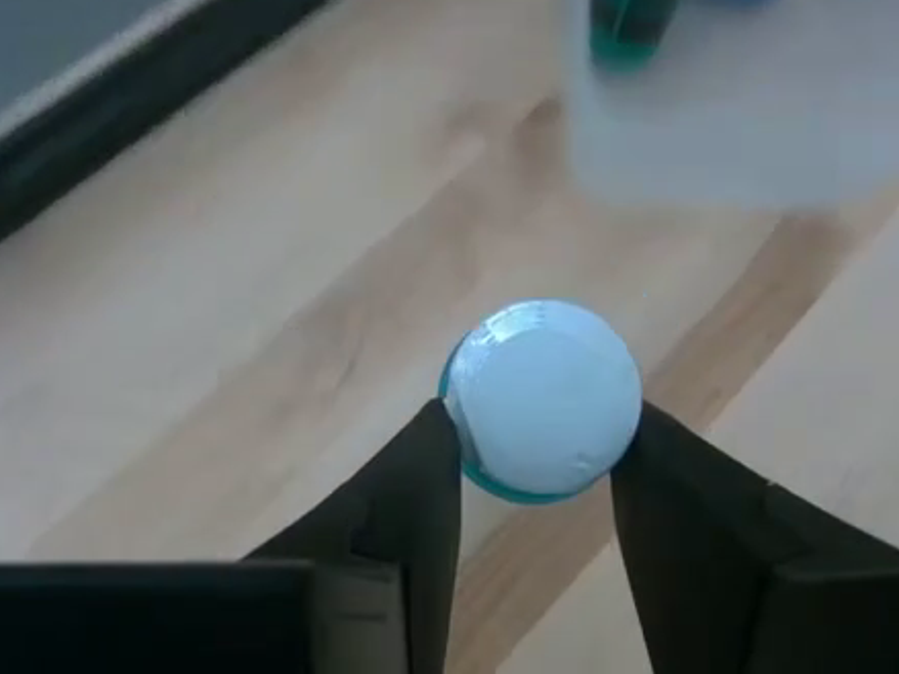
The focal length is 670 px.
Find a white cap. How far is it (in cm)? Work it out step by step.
Location: (545, 386)
Edges: (509, 306), (582, 488)
Size in pixels = sqrt((582 - 509)^2 + (488 - 306)^2) = 196 px
Physical size: about 2.7 cm
Distance = focal length * physical size / size in pixels = 670 * 2.7 / 196 = 9.2 cm
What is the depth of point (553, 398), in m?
0.091
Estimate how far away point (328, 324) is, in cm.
23.8
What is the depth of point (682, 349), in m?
0.244
